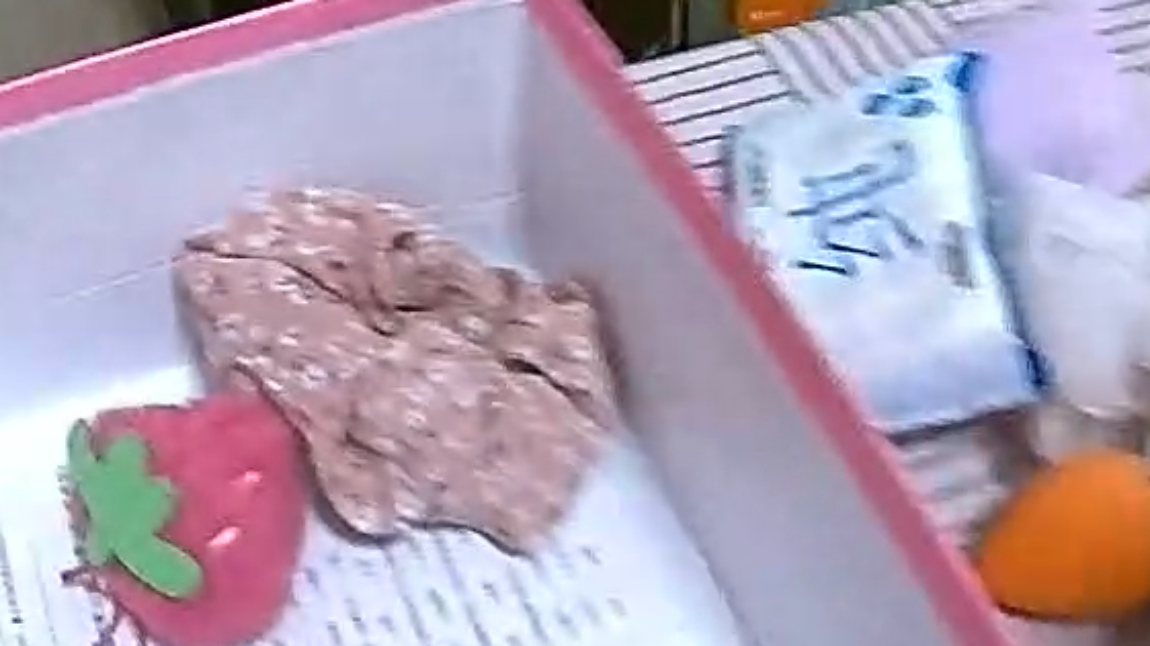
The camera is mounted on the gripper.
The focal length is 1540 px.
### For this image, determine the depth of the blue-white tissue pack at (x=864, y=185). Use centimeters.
40.1 centimeters

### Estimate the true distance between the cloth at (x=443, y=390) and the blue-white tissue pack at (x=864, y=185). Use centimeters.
13.8 centimeters

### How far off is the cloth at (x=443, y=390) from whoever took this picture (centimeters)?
34.3 centimeters

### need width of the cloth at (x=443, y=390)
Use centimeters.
6.8 centimeters

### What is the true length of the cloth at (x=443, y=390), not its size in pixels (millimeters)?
107 millimeters

